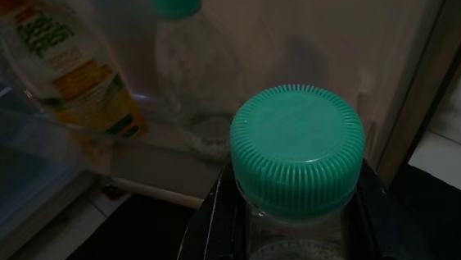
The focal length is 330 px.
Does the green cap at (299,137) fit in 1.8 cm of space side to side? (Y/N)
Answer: N.
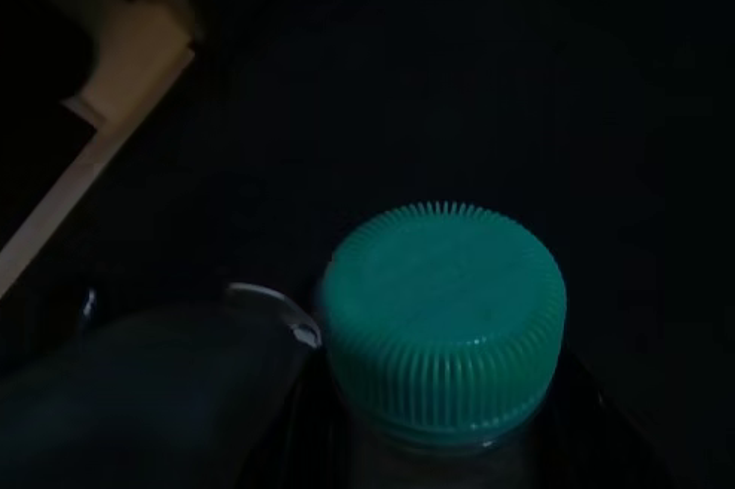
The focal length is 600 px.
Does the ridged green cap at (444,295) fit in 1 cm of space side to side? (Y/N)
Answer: N.
